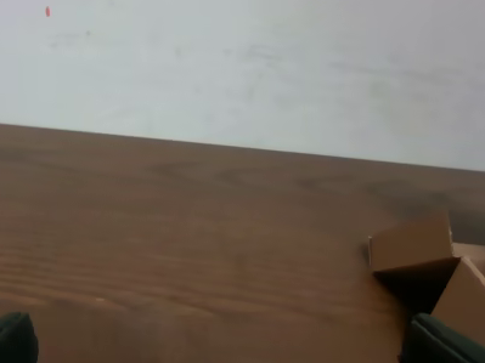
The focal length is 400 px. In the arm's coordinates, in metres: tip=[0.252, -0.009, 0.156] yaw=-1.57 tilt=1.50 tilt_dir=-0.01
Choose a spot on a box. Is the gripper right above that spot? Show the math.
Box: pixel (475, 298)
Going straight down, the gripper lands: below the picture
Offset right in the picture ≈ 0.167 m
Offset up in the picture ≈ 0.107 m
Picture right, in the arm's axes = (cos(yaw), sin(yaw)) = (cos(-1.57), sin(-1.57)) = (0.001, -1.000)
Picture up, in the arm's axes = (-sin(yaw), cos(yaw)) = (1.000, 0.001)
Move = offset right * picture right + offset up * picture up = 0.167 * (0.001, -1.000) + 0.107 * (1.000, 0.001) = (0.107, -0.167) m
Target = tip + move = (0.252, -0.009) + (0.107, -0.167) = (0.359, -0.176) m
Length of the move = sqrt(0.107^2 + (-0.167)^2) = 0.198 m
Lined up (within 0.02 m)? 0.198 >= 0.02, so no
